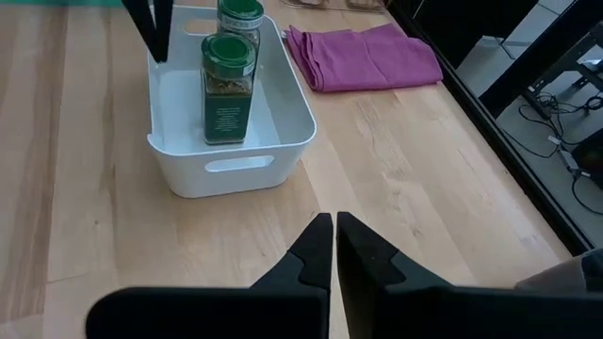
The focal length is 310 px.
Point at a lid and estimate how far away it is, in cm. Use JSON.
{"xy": [229, 53], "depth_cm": 24.9}
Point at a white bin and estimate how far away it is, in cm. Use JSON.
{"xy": [205, 169], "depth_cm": 25.3}
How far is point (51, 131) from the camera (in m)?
0.295
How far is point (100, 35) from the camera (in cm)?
38.1
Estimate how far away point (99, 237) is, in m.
0.254
